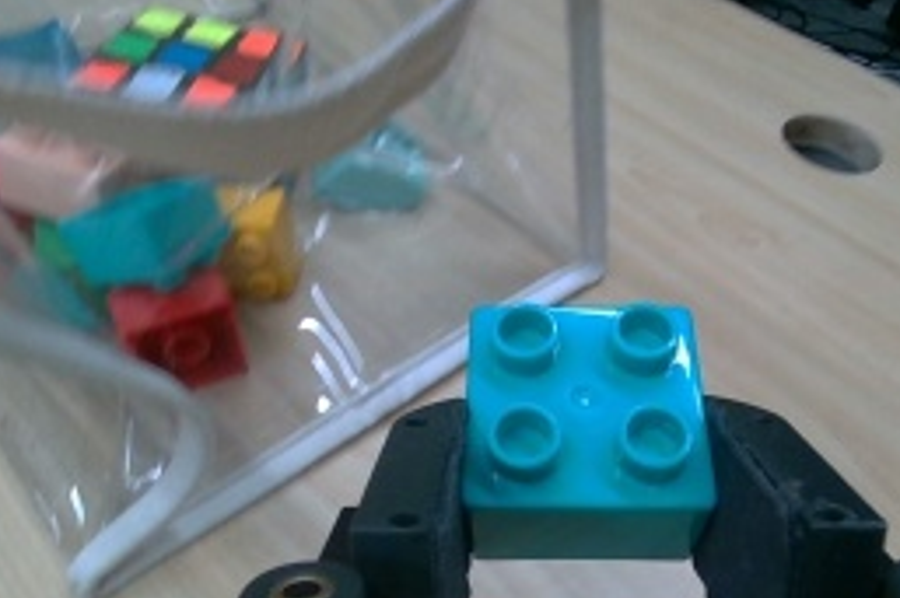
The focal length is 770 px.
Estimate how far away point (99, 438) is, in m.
0.225
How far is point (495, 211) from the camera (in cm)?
30.9
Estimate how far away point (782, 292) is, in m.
0.300
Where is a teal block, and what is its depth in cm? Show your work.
Location: (148, 236)
Edges: (83, 269), (219, 206)
Size in pixels = √((219 − 83)² + (269 − 206)²) = 150 px
Real size ≈ 4.2 cm
Depth = focal length × real size ÷ size in pixels = 770 × 4.2 ÷ 150 = 21.6 cm
